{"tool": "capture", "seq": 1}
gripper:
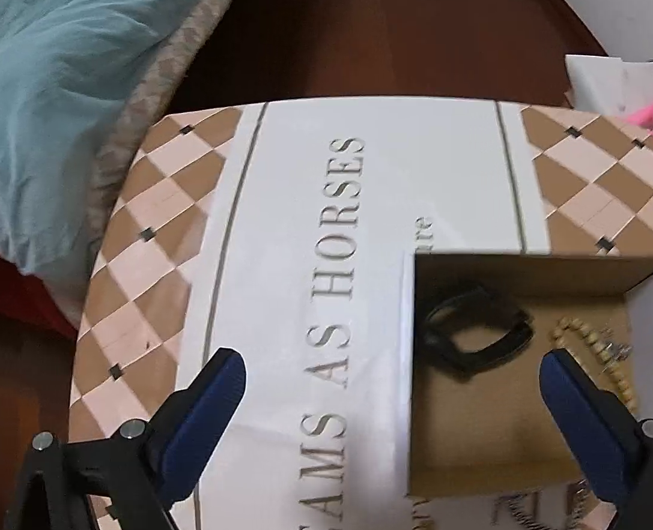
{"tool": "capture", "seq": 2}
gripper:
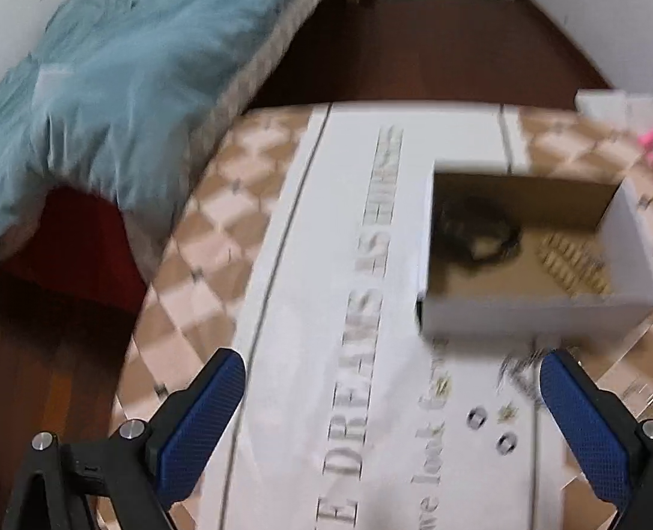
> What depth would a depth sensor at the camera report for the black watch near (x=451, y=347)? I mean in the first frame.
Approximately 7.7 inches.
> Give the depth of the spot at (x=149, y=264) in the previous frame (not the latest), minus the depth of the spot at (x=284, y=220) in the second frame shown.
-3.3 inches.
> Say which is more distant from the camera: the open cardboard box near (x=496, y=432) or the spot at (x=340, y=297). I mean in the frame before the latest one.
The spot at (x=340, y=297).
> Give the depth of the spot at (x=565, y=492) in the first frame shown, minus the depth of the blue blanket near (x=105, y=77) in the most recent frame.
-8.2 inches.
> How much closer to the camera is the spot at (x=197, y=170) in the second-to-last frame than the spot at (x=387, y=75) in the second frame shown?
38.7 inches.
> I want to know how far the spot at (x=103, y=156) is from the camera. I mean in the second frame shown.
Approximately 14.7 inches.
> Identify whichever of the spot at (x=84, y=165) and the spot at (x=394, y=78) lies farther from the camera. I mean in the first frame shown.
The spot at (x=394, y=78).
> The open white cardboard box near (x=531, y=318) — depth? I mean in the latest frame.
Approximately 8.7 inches.
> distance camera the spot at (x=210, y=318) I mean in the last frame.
Approximately 12.9 inches.
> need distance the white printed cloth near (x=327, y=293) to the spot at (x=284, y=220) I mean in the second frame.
Approximately 3.9 inches.
